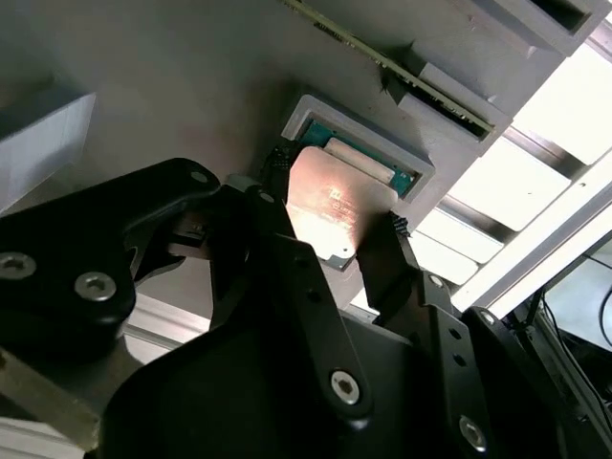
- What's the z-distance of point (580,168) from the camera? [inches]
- 6 inches.
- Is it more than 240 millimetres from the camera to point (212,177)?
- No
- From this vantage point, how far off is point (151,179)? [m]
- 0.10 metres.
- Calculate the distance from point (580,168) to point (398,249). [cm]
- ~10 centimetres
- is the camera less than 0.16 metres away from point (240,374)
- Yes
